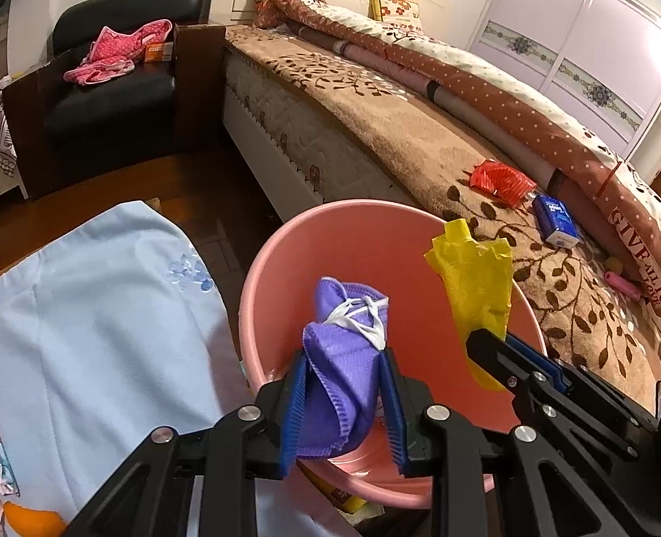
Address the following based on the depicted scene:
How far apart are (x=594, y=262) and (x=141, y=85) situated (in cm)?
134.6

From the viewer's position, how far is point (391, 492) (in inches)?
3.95

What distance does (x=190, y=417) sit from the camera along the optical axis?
0.13 metres

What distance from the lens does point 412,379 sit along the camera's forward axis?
0.09 meters

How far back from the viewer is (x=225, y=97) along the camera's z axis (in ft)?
3.16

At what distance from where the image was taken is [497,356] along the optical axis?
12.6cm

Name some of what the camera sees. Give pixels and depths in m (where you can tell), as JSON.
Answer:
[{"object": "red wrapper", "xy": [500, 180], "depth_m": 0.333}, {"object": "black armchair", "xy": [118, 86]}, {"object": "bed", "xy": [390, 125], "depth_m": 0.426}, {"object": "light blue cloth", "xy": [103, 330], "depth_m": 0.148}, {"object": "blue tissue pack", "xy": [556, 213], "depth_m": 0.305}, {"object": "purple face mask", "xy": [342, 368], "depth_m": 0.105}]

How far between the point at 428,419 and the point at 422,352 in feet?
0.85

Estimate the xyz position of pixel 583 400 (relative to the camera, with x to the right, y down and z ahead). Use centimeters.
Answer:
(14.0, 7.2, 10.6)

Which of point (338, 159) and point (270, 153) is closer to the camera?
point (338, 159)

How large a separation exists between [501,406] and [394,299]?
0.15 m

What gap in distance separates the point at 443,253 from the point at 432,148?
0.31 metres

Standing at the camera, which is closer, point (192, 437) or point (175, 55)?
point (192, 437)

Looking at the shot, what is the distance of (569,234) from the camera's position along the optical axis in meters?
0.29

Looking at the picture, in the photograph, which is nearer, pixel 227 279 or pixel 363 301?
pixel 363 301

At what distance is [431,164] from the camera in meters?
0.37

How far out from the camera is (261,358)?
0.518 feet

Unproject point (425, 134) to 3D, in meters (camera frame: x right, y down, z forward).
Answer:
(0.151, -0.218, 0.422)
